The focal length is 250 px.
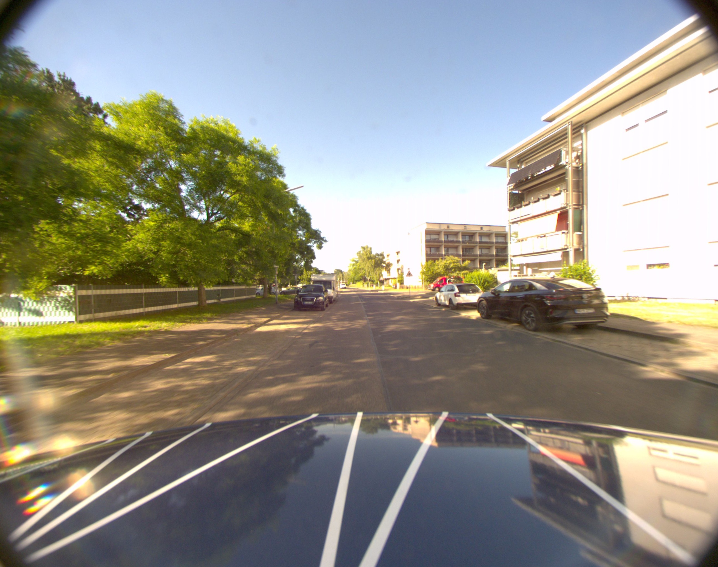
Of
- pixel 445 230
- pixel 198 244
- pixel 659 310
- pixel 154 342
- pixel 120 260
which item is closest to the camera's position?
pixel 154 342

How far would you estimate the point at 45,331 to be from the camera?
9161mm

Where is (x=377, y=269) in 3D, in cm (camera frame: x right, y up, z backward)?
(475, 454, -6847)

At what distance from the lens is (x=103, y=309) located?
431 inches

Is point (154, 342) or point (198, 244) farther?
point (198, 244)

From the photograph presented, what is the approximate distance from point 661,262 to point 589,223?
14.3 ft

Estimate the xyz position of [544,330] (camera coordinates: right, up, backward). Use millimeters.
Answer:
(5180, -1254, -7106)

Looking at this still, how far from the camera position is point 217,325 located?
1017 centimetres

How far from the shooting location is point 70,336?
7.73m

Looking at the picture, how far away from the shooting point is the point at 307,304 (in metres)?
14.9

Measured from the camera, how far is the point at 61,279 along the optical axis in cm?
1031

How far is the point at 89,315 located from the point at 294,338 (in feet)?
30.8

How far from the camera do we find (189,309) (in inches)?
570

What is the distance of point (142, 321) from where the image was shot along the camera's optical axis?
10.8 metres

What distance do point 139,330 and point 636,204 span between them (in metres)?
25.1

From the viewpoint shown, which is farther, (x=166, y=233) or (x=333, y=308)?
(x=333, y=308)

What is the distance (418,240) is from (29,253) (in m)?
52.0

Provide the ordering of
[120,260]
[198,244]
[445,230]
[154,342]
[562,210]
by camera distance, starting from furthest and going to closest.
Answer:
1. [445,230]
2. [562,210]
3. [198,244]
4. [120,260]
5. [154,342]

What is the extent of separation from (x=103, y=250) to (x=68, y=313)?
5832 mm

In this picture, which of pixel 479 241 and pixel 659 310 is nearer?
pixel 659 310

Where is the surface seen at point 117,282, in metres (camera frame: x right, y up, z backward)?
(-11.94, 0.20, -12.38)

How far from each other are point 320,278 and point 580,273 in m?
17.4

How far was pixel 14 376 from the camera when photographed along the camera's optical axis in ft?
14.8
